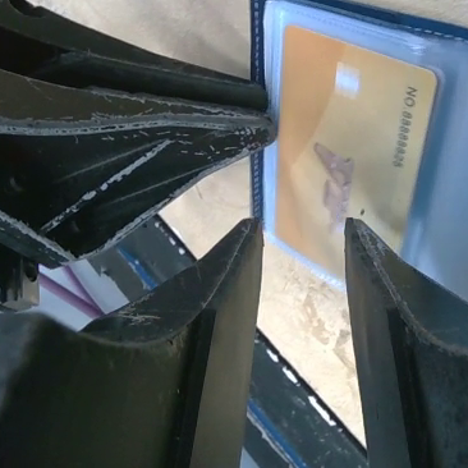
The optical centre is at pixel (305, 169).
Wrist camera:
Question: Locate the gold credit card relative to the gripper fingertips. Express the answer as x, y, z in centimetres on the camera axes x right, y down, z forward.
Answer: 1.6, -3.8, 0.6

